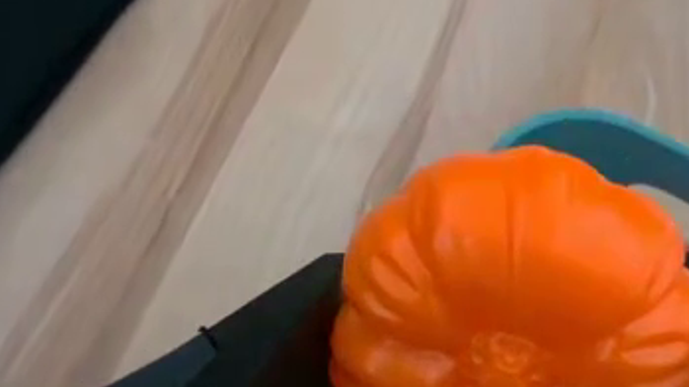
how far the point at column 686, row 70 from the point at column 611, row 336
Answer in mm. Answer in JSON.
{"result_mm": 183}
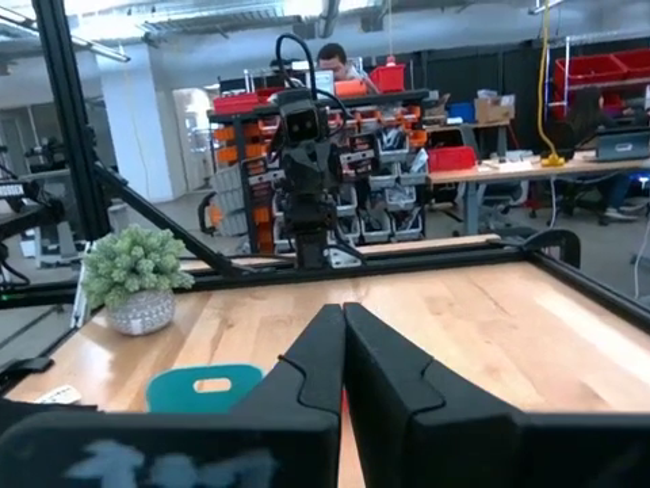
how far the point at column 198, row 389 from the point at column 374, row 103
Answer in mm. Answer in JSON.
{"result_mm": 2010}
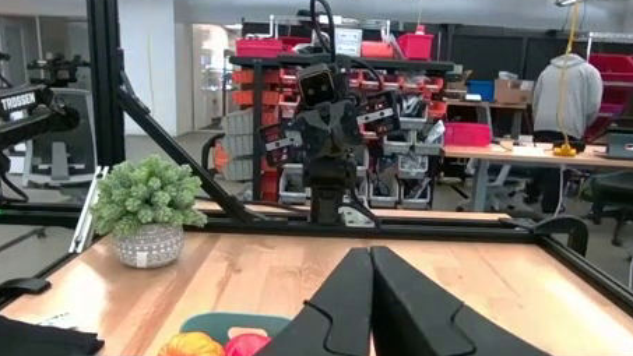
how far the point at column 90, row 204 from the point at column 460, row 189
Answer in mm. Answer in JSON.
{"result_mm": 3330}
